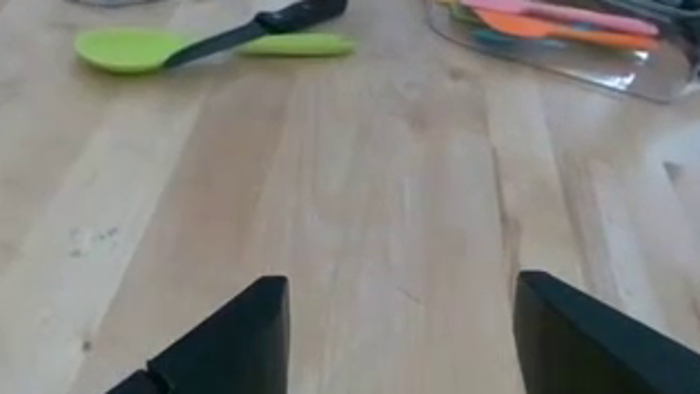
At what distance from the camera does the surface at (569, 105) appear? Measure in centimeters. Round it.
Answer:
57 centimeters
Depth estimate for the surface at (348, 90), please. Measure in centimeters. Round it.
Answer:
49 centimeters
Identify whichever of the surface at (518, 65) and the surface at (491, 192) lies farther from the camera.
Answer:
the surface at (518, 65)
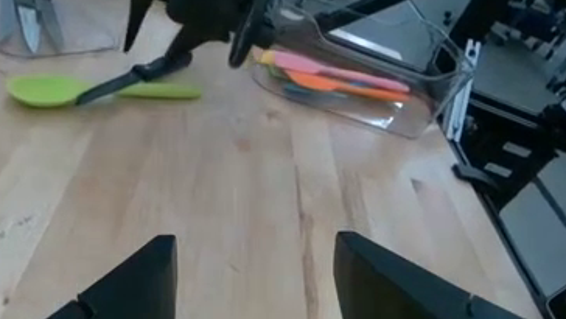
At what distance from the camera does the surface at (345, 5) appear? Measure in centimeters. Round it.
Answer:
75 centimeters
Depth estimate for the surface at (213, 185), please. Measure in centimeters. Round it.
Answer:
43 centimeters
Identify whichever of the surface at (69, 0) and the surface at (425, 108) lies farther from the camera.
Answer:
the surface at (425, 108)
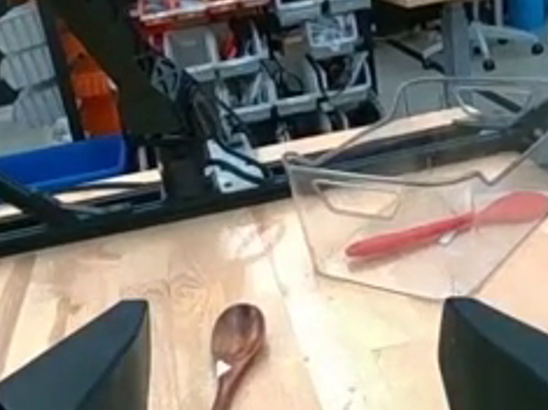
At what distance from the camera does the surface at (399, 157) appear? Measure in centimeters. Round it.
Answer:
87 centimeters
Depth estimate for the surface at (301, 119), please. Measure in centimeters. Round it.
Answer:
256 centimeters
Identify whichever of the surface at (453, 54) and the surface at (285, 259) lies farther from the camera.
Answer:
the surface at (453, 54)
